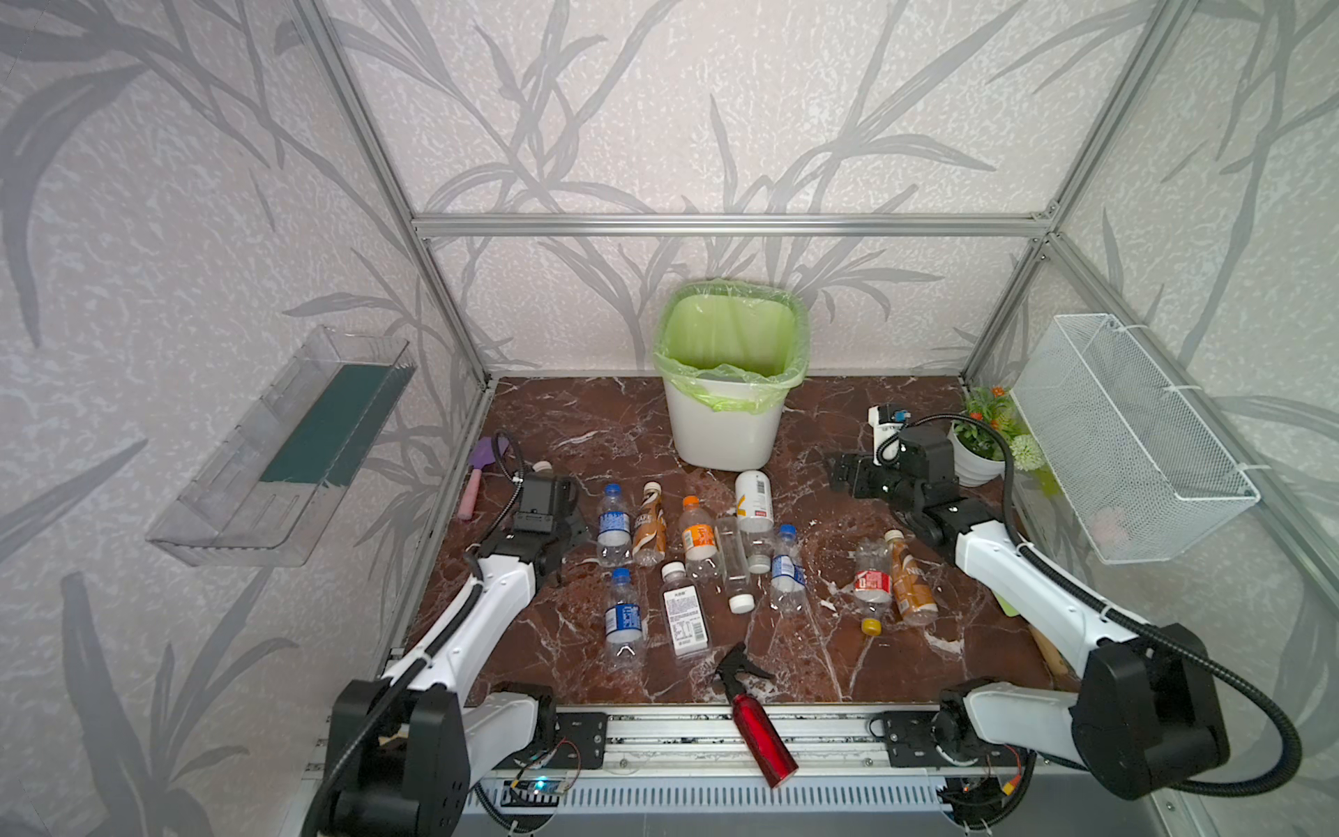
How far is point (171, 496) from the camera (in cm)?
55.2
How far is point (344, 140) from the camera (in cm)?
81.8
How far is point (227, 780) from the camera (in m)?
0.615
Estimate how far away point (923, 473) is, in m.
0.657
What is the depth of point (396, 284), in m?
0.958
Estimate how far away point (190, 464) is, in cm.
57.5
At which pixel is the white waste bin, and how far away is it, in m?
(706, 434), 0.975 m
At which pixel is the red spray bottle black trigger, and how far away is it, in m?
(770, 755), 0.715 m
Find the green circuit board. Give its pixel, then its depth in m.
(549, 788), 0.707 m
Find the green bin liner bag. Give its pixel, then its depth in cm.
(738, 347), 106.3 cm
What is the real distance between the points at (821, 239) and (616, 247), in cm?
41.0
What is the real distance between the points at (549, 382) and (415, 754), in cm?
92.8
